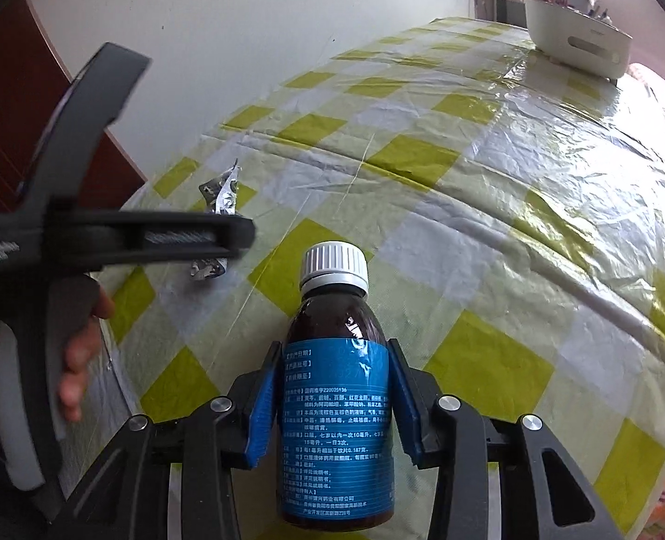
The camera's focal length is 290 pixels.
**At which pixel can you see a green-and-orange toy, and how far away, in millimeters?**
no green-and-orange toy in view

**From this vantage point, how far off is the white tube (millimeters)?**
no white tube in view

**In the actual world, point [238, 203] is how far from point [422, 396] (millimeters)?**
about 188 mm

